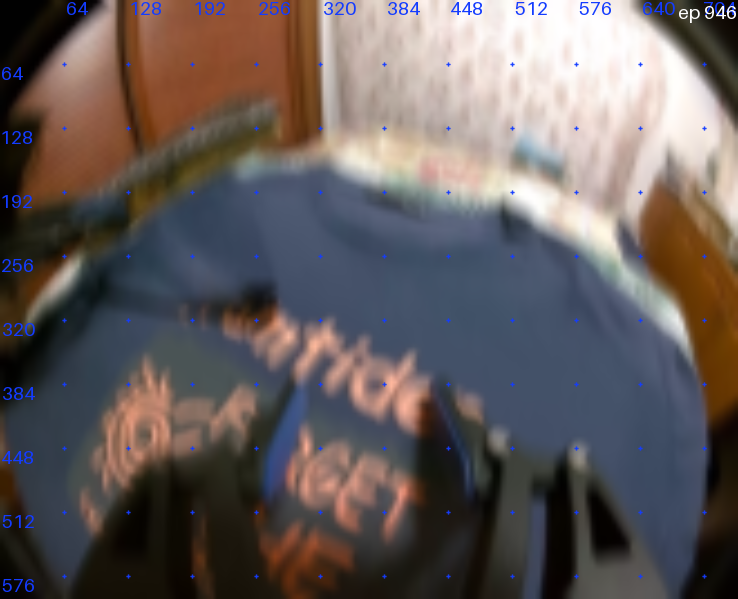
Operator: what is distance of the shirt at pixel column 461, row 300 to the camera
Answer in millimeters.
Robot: 169
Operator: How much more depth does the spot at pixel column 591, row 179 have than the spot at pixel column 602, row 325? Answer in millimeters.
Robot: 1092
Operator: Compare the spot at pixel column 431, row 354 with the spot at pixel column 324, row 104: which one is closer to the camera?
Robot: spot at pixel column 431, row 354
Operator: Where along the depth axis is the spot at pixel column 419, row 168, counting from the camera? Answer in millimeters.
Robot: 921
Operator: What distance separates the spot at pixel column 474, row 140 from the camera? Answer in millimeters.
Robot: 1504
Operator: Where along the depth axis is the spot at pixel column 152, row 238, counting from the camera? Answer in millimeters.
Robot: 199
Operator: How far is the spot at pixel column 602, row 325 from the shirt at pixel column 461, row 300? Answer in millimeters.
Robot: 111
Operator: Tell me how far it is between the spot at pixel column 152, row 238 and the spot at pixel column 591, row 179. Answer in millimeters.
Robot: 2061
